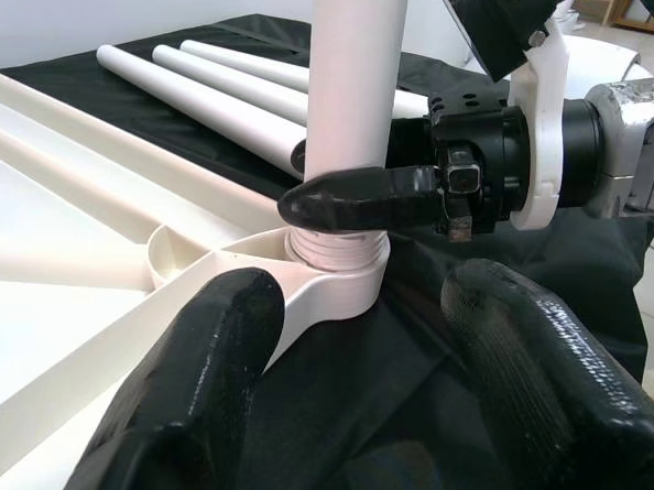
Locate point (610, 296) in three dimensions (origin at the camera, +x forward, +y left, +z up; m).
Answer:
(0.248, -0.157, -0.029)

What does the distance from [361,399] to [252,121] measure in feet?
0.679

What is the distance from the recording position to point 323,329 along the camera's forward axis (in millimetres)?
224

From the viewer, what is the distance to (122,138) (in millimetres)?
297

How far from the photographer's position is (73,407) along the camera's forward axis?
0.499ft

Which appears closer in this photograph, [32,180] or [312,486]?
[312,486]

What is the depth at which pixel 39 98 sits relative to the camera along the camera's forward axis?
13.10 inches

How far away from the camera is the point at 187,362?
6.2 centimetres

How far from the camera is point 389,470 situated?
6.81 inches

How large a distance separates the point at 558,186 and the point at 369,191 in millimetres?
69

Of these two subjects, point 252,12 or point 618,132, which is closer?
point 618,132

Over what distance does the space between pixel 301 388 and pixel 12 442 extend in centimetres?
10.7

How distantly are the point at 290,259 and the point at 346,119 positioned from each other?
0.238ft

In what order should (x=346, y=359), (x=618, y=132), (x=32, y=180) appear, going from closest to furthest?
(x=618, y=132), (x=346, y=359), (x=32, y=180)

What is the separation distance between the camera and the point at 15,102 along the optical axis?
349 mm

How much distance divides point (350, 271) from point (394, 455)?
0.259 feet

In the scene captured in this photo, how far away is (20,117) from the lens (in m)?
0.343

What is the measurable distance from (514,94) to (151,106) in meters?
0.350

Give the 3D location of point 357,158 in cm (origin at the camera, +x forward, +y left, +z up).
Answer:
(17.7, -1.2, 3.4)

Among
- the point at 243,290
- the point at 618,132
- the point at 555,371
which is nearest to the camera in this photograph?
the point at 555,371

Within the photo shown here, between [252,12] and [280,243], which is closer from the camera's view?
[280,243]

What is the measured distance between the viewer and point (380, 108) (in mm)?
170

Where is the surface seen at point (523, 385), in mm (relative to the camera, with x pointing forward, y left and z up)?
(68, -30, -21)
